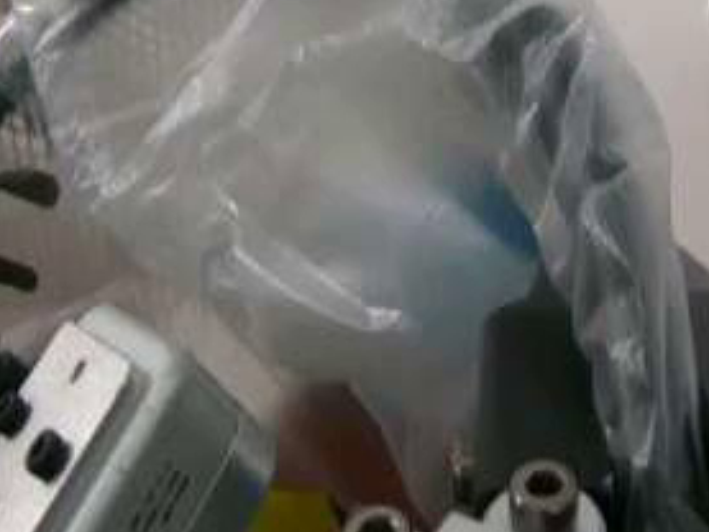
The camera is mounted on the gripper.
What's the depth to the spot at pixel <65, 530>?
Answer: 137 mm.
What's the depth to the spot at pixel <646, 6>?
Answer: 467 mm.
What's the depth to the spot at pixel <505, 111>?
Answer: 124 mm.
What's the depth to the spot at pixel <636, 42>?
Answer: 476 mm.
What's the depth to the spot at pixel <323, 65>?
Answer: 146 mm.
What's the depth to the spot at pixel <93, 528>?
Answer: 137 mm.
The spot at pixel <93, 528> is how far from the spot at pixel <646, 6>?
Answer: 417 mm.
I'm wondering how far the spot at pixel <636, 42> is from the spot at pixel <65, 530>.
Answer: 420 mm.
